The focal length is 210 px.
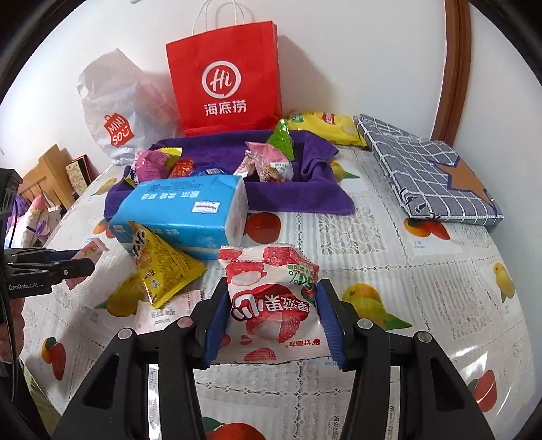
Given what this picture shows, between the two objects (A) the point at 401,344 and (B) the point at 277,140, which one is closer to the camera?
(A) the point at 401,344

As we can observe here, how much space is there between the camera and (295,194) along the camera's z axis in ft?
0.822

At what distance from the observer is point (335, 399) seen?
0.115m

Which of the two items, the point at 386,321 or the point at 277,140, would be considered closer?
the point at 386,321

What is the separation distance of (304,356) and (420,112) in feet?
2.086

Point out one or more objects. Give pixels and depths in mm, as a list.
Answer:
- red-white strawberry pkt (271, 301): 96 mm

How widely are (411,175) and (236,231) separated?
28.5cm

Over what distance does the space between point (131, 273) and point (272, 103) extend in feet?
1.238

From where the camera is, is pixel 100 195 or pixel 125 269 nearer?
pixel 125 269

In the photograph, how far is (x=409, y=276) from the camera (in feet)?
0.613

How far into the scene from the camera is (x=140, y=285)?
0.193 meters

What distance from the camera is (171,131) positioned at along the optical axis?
16.63 inches

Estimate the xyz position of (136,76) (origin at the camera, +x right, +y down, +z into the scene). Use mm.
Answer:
(-315, -350, 294)

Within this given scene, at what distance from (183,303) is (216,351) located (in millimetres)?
116

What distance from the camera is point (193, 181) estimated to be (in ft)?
0.720

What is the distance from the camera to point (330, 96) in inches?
16.89

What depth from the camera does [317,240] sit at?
231mm

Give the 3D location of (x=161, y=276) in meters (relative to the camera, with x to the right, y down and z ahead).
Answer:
(-0.105, 0.042, 0.168)
